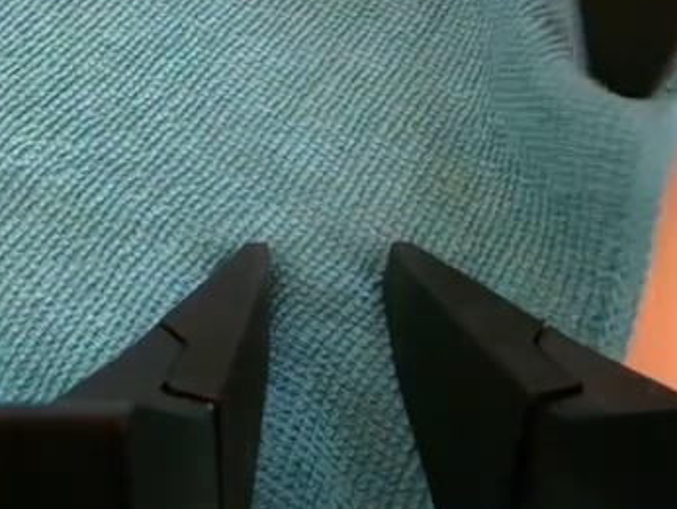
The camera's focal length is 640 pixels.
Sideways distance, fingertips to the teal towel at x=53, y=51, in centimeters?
left 5
